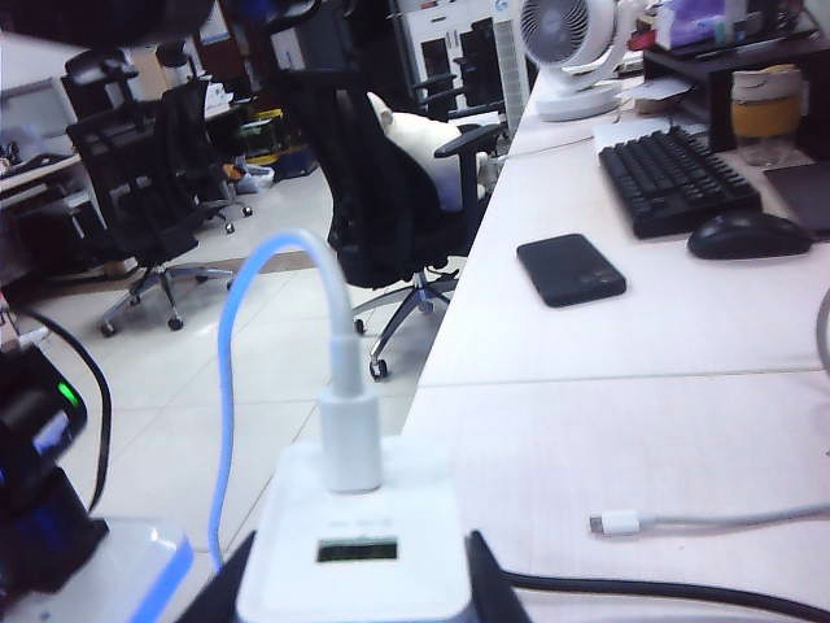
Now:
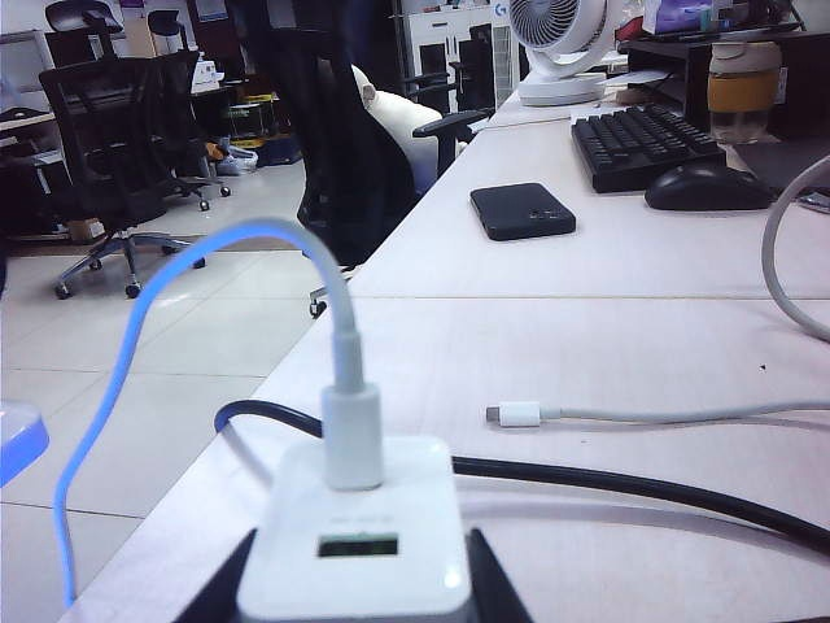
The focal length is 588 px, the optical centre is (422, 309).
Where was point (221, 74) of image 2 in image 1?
[230, 95]
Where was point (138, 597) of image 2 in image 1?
out of view
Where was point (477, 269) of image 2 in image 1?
[543, 345]
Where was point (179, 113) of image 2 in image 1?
[196, 142]
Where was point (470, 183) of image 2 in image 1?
[511, 232]
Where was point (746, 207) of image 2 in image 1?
[787, 252]
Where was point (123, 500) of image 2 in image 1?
[199, 536]
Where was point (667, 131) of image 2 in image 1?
[698, 168]
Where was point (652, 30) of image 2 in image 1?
[668, 45]
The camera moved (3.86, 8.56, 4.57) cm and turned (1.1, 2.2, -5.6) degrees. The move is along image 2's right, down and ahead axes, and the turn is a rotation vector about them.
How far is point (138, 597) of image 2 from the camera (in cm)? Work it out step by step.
In image 1: out of view, so can't triangulate
Estimated depth ~ 22.1 cm
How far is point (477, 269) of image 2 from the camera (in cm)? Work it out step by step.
In image 1: (543, 345)
Lens distortion: small
With the camera's turn undone = (543, 345) rotated by (-1.1, -2.2, 5.6) degrees = (515, 367)
Parallax in y = 367 - 269 = 98 px
Pixels from centre = 367 - 309 = 58 px
Depth = (focal length * move down - pixels from centre * move ahead) / parallax = (588 * 8.56 - 58 * 4.57) / 98 = (5033.28 - 265.06) / 98 = 4768.22 / 98 = 48.7 cm
